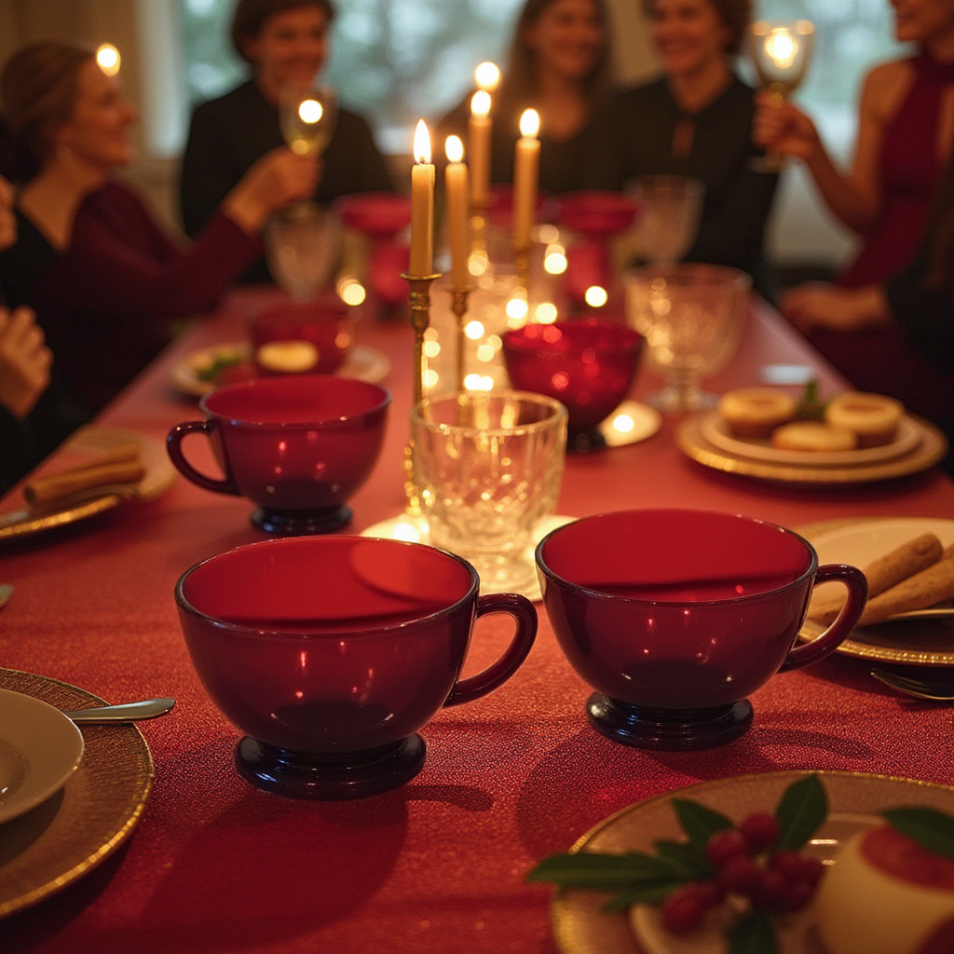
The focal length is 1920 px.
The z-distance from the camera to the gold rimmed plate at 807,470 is 1.47 m.
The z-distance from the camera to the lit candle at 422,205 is 1.27 m.
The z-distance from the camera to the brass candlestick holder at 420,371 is 1.36 m.
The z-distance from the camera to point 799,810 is 0.96 m.
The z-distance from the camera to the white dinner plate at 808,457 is 1.48 m.
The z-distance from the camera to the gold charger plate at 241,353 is 1.87 m.
